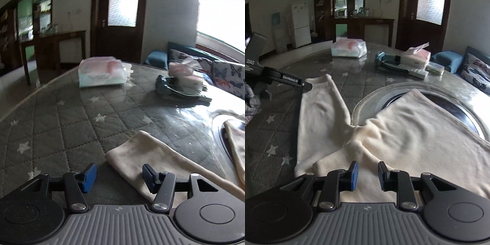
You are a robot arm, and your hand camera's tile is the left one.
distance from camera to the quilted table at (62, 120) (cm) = 23.8
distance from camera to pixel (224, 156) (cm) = 20.2
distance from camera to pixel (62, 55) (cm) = 217.1
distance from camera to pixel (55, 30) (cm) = 175.6
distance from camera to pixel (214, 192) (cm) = 6.0
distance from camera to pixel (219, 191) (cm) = 6.0
